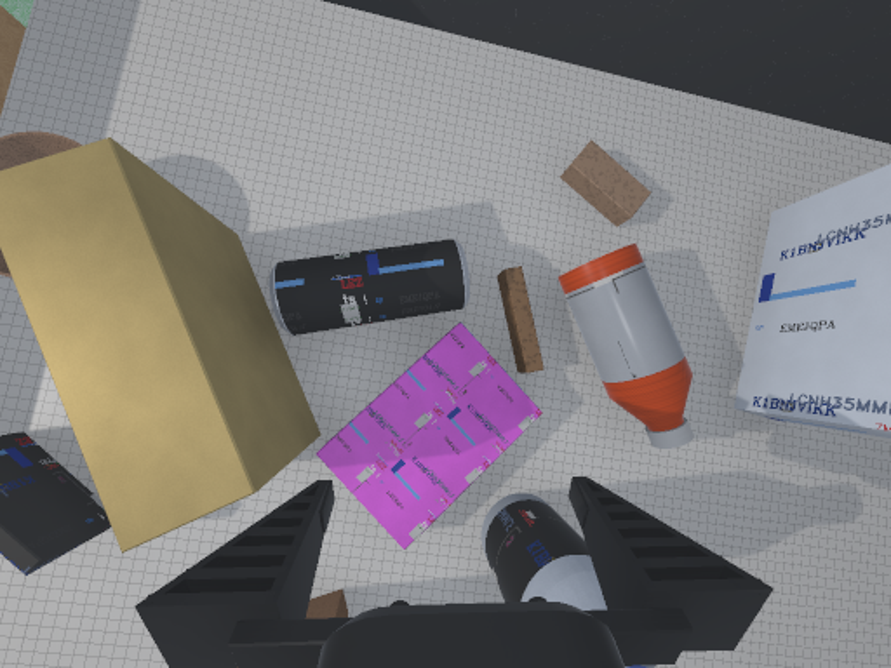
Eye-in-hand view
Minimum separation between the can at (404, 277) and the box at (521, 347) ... 3cm
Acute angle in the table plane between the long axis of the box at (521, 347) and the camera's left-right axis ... 78 degrees
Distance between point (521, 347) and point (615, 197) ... 15cm
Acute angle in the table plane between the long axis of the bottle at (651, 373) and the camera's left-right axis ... 67 degrees
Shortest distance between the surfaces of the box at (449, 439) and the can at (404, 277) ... 1cm
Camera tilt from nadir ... 8 degrees
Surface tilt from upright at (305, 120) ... 90 degrees
